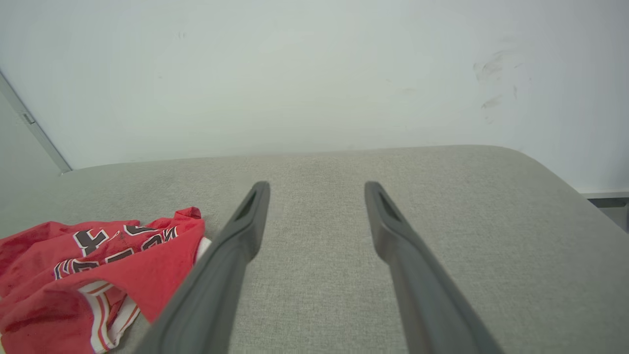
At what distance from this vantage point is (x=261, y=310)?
0.757ft

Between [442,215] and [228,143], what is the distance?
2.029 ft

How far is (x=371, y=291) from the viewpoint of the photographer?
236 mm

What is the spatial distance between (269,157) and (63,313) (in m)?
0.366

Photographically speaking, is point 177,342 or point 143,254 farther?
point 143,254

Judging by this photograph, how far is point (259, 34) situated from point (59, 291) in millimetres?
580

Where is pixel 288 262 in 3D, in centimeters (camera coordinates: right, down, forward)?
(-2.8, 10.1, 27.0)

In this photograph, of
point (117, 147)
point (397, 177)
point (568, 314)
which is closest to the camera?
point (568, 314)

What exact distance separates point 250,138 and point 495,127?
0.675 metres

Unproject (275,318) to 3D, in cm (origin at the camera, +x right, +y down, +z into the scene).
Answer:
(-3.6, 13.7, 22.4)

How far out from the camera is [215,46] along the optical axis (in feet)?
1.934

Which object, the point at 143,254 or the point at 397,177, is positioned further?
the point at 397,177

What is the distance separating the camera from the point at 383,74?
585 millimetres

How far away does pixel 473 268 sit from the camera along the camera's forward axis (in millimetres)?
244

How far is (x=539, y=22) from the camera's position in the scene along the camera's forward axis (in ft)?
1.616

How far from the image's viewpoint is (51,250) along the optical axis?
0.271 m

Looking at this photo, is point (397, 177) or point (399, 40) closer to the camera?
point (397, 177)

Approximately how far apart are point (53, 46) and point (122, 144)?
318 mm

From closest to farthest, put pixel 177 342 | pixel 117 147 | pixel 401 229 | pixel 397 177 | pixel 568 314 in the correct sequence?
1. pixel 177 342
2. pixel 401 229
3. pixel 568 314
4. pixel 397 177
5. pixel 117 147

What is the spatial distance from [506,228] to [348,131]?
0.451 meters

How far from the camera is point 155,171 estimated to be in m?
0.504

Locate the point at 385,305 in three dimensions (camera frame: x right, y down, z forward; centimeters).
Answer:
(6.8, 12.5, 22.4)

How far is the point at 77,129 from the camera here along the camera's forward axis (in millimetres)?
767
